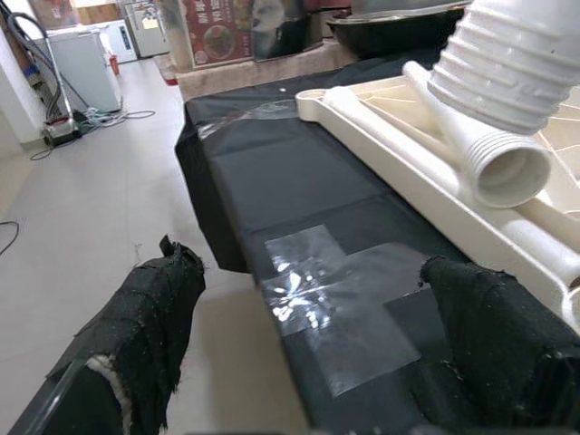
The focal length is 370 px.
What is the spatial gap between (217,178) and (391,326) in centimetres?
30.2

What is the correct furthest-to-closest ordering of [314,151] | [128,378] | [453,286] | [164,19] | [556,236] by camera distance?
[164,19]
[314,151]
[556,236]
[453,286]
[128,378]

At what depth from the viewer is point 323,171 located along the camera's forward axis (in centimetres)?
42.8

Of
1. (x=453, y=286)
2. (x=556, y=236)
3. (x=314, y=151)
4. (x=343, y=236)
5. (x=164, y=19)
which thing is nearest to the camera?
(x=453, y=286)

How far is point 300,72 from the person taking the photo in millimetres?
1169

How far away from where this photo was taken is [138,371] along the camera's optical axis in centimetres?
6.7

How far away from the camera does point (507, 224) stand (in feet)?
0.829

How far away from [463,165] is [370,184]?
0.402 feet

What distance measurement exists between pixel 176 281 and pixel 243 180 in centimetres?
35.4

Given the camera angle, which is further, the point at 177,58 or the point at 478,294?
the point at 177,58

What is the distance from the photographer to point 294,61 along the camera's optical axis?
114.6cm

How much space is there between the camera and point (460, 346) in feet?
0.284

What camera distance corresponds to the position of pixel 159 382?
7.5cm

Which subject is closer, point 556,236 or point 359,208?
point 556,236

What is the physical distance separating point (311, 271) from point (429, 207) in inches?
4.60

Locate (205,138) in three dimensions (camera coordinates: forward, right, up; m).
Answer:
(0.583, -0.138, 0.125)

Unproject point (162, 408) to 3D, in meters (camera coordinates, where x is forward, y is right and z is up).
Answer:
(0.076, -0.027, -0.039)

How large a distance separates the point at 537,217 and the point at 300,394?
0.201 meters

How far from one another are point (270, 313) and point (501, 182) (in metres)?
0.185

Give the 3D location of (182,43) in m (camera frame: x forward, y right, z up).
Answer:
(1.064, -0.319, 0.502)

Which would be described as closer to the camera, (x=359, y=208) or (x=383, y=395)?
(x=383, y=395)

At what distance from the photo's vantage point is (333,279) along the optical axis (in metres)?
0.275

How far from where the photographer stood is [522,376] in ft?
0.217
